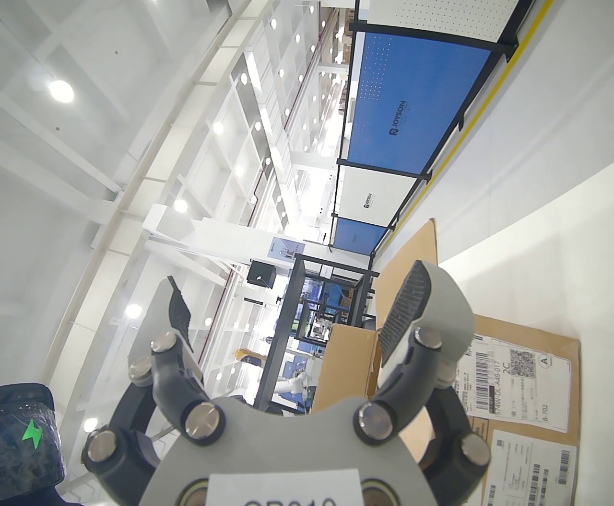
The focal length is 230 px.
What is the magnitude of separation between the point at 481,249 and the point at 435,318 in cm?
50.6

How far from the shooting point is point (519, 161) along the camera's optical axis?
1.29m

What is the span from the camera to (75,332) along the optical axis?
309.3 cm

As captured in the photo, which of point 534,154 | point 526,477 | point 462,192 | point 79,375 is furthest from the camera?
point 79,375

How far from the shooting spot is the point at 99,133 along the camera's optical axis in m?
3.22

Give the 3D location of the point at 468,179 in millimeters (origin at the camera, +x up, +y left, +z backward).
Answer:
(584, -1385, -1870)

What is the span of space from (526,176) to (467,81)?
1.23 metres

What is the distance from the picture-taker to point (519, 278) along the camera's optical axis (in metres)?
0.34

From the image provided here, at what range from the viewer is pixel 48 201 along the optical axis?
2.93 m

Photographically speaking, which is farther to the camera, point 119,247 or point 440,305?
point 119,247

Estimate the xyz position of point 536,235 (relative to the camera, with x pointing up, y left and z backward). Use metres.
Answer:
(0.022, -0.360, -0.335)

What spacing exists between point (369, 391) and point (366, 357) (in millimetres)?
67

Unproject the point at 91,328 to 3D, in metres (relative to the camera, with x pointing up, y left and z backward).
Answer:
(-1.076, 2.898, -3.076)

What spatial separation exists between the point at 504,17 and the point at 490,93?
0.54 meters

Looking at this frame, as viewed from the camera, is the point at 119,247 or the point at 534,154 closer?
the point at 534,154

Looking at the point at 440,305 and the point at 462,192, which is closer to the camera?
the point at 440,305

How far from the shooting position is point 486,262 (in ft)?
1.44

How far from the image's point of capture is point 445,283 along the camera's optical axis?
8.5 cm

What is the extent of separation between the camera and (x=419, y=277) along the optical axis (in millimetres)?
91

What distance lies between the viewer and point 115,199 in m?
3.59

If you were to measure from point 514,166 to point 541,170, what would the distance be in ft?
0.83

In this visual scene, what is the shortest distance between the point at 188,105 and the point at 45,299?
11.973ft

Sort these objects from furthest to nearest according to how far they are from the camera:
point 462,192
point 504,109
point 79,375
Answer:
1. point 79,375
2. point 462,192
3. point 504,109
